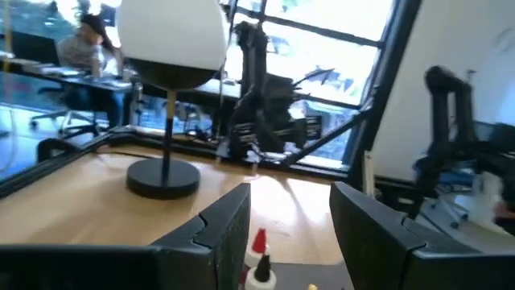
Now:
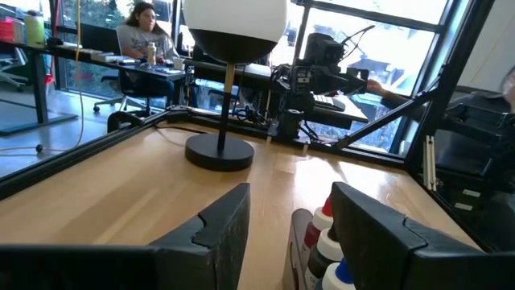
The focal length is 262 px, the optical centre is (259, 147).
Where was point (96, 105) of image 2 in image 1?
[34, 120]
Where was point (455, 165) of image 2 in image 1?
[393, 175]
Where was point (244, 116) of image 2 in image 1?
[193, 136]
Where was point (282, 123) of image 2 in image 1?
[231, 143]
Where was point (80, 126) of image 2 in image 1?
[11, 145]
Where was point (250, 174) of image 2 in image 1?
[197, 199]
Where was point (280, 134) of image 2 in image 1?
[229, 153]
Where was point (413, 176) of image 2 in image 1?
[356, 188]
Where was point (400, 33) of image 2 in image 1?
[346, 48]
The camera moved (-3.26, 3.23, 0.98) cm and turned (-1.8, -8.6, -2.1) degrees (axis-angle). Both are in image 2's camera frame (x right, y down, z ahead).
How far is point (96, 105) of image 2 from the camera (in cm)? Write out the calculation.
In image 1: (34, 120)
Lens distortion: small
Without the rotation = (34, 120) rotated by (1.8, 8.6, 2.1) degrees = (95, 108)
Shift in y = 108 - 105 = 3 px, too small to triangulate
Depth ≈ 350.3 cm
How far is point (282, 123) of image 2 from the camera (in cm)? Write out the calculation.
In image 1: (231, 143)
Lens distortion: small
Without the rotation = (231, 143) rotated by (1.8, 8.6, 2.1) degrees = (271, 134)
Shift in x = 271 - 282 = -11 px
Pixels from centre = 271 - 259 = 12 px
Depth = (focal length * move right - pixels from centre * move ahead) / shift = (262 * (-3.26) - 12 * 0.98) / (-11) = (-854.12 - 11.76) / (-11) = -865.88 / (-11) = 78.7 cm
